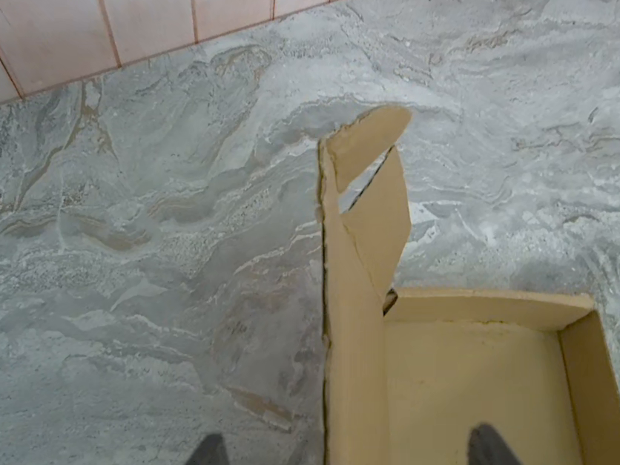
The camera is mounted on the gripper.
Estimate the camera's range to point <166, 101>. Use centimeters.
41.9 centimeters, roughly.
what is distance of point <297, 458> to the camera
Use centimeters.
35.3 centimeters, roughly.
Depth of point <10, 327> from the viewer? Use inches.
Its depth is about 13.9 inches.
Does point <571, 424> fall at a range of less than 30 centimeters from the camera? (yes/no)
no
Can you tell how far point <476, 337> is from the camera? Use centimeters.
That's 39.5 centimeters.
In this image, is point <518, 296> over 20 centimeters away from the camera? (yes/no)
yes
